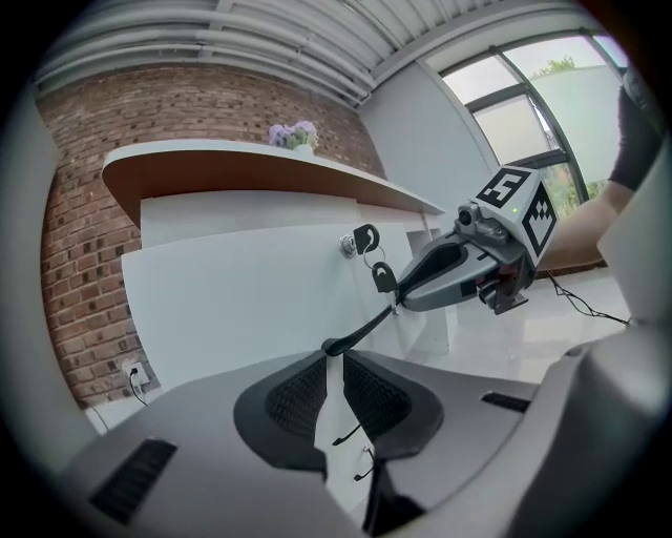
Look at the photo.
Question: Let me check the distance from the surface at [464, 245] to the surface at [315, 289]. Answer in mm.
Answer: 177

Question: Depth estimate for the surface at [464, 245], please. Answer in mm.
Answer: 157

Question: If you stretched a string from the surface at [421, 257] straight to the surface at [355, 270], how long would it be? Answer in mm.
Answer: 105

Question: Which of the surface at [315, 289] and the surface at [355, 270] is the camera farther from?
Answer: surface at [355, 270]

